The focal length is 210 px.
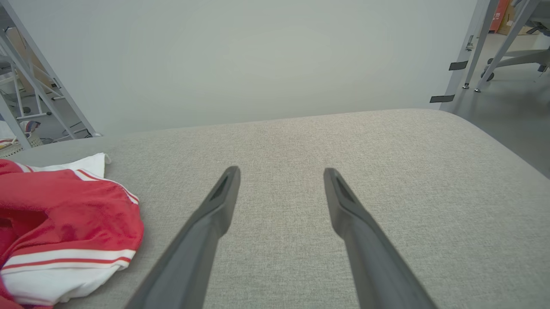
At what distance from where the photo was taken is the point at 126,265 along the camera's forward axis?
0.196 m

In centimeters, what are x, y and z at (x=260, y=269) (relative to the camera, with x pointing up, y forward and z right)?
(-10.9, 19.6, -1.3)

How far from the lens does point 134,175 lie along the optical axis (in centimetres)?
32.2

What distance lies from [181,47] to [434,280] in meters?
0.669

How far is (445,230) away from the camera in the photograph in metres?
0.207

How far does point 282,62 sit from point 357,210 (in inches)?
21.76

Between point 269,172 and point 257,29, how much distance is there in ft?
1.322

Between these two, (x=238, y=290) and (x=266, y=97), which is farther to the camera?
(x=266, y=97)

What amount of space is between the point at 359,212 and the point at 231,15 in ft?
1.870

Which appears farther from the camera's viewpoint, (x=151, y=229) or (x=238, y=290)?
(x=151, y=229)

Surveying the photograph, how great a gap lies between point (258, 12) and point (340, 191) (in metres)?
0.541

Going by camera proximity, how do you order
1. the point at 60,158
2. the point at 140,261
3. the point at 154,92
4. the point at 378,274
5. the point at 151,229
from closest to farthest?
the point at 378,274, the point at 140,261, the point at 151,229, the point at 60,158, the point at 154,92

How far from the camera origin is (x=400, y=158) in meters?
0.299

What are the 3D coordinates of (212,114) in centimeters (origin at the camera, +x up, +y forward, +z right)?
(12.4, 67.8, -20.1)

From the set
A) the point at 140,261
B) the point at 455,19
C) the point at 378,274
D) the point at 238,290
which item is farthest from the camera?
the point at 455,19

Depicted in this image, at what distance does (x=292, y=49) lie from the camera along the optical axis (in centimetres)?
54.2

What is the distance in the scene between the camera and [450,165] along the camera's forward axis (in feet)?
0.921

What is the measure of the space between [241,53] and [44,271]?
0.544 m

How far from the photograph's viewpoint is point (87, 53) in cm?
58.2

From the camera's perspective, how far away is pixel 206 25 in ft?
1.699

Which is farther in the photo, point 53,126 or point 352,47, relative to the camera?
point 53,126

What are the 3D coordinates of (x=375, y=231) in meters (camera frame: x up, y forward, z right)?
(-0.026, 0.070, 0.034)

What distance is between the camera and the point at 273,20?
504 mm
